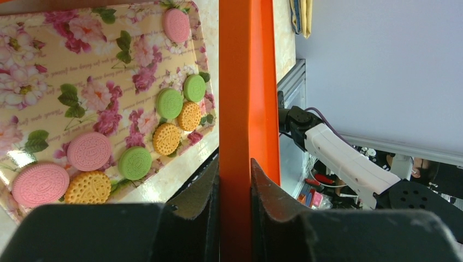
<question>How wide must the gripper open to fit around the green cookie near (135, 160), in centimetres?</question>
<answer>Looks like 4.4 cm.</answer>
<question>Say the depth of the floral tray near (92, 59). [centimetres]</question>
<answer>Approximately 25.0 cm.</answer>
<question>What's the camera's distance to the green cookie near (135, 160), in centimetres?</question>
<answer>Approximately 30.9 cm.</answer>
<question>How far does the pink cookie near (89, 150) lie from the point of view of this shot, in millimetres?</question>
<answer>I'd estimate 257 mm.</answer>
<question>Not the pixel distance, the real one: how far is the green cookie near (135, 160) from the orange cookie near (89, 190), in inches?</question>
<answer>Roughly 2.5 in in a straight line.</answer>
